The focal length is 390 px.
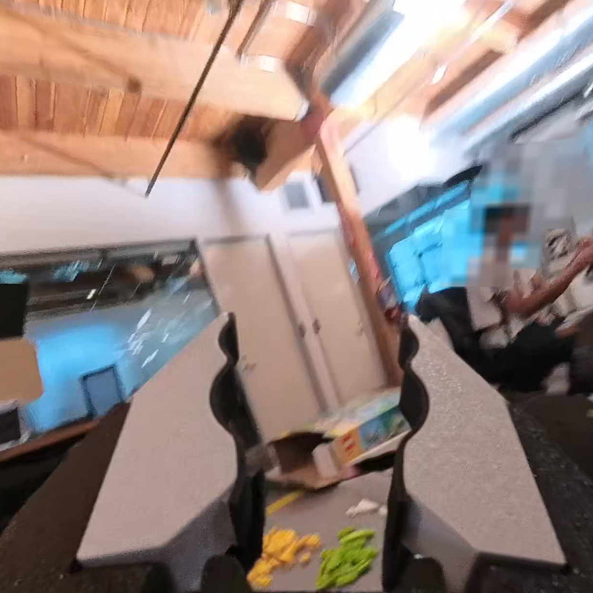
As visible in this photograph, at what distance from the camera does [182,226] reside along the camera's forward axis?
448.1 centimetres

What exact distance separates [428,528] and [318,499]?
478mm

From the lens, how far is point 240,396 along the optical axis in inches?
166.89

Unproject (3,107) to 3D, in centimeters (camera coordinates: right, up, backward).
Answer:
(-230.5, 143.4, -352.2)

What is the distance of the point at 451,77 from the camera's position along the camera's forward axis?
5.024 metres

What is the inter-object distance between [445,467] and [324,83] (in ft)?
11.290

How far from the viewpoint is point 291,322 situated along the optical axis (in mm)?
4939

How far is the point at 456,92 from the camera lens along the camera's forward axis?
5.219m

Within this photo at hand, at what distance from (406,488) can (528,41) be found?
17.297 ft

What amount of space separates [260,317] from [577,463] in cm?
458.2

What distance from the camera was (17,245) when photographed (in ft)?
11.722

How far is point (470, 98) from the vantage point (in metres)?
4.586

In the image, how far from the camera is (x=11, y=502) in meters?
1.947

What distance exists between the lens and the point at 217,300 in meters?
4.387

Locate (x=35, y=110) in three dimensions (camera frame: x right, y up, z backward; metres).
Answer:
(-2.135, 1.468, -3.648)

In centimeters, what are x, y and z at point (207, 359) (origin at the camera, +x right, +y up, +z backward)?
(-2.4, -1.9, -10.7)
